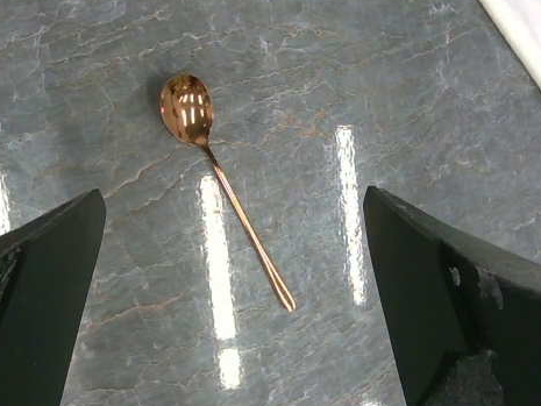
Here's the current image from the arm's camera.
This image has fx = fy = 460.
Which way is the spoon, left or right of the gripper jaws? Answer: Left
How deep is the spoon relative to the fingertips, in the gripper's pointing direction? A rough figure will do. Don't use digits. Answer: Fourteen centimetres
